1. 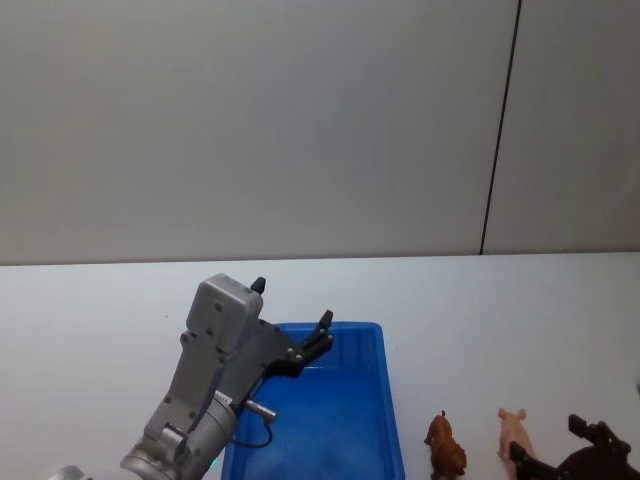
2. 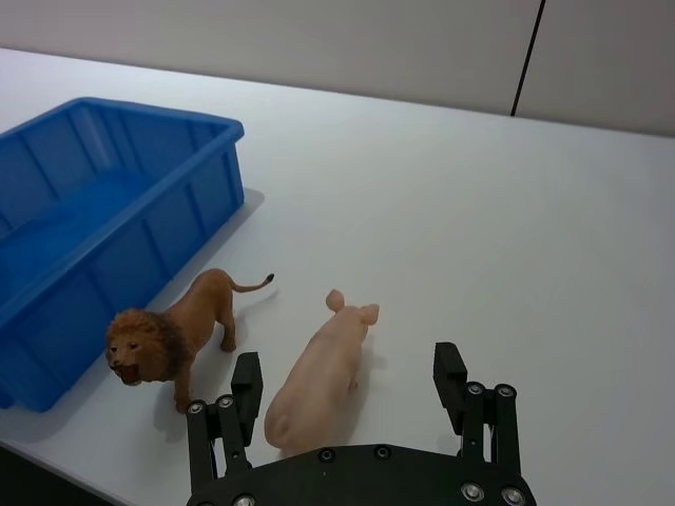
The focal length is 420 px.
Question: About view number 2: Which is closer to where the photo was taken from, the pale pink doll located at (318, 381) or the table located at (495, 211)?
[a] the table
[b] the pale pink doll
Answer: [b] the pale pink doll

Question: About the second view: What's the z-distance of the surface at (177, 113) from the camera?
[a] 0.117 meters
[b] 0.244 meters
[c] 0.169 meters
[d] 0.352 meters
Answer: [d] 0.352 meters

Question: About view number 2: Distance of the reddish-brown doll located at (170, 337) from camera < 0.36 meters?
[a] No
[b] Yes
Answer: [b] Yes

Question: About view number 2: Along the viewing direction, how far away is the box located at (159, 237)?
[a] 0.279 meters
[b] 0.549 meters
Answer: [a] 0.279 meters

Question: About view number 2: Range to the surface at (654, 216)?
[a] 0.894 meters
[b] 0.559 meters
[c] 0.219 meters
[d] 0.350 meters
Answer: [d] 0.350 meters

